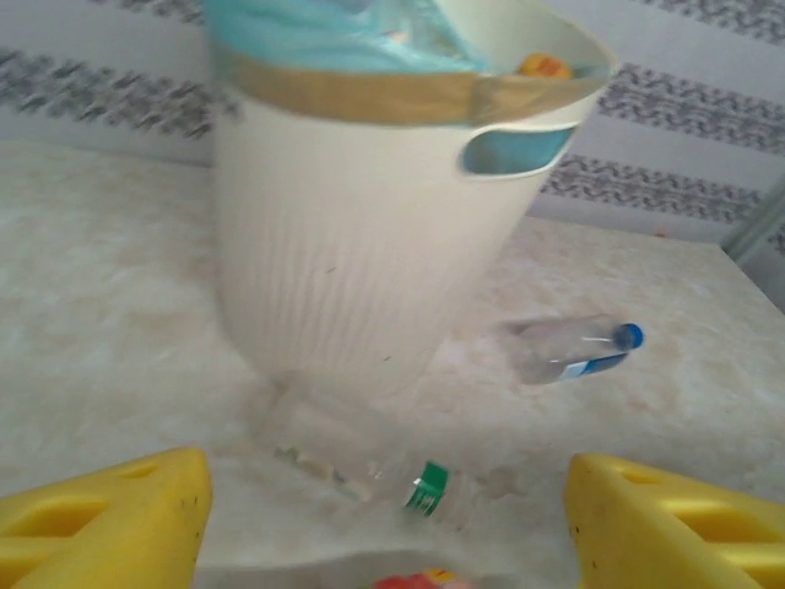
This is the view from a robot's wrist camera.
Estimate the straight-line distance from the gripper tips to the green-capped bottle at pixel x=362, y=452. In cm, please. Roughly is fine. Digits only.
31
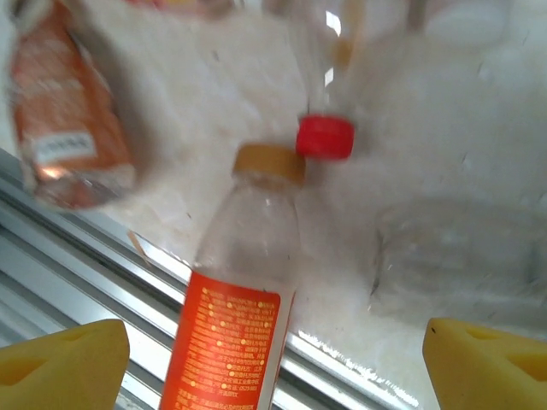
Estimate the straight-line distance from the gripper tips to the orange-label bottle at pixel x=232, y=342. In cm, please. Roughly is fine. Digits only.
7
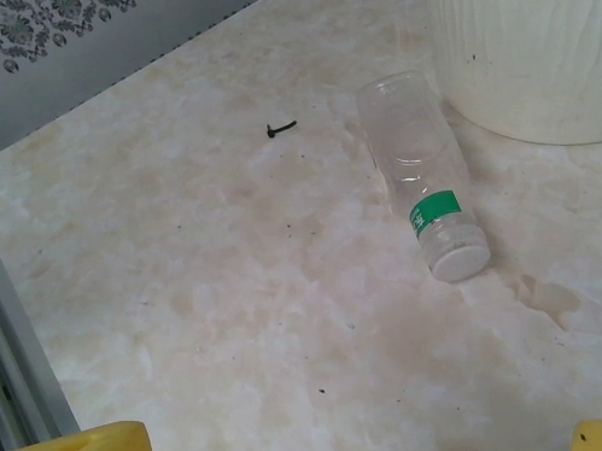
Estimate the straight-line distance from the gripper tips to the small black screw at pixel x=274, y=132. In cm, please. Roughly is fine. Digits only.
39
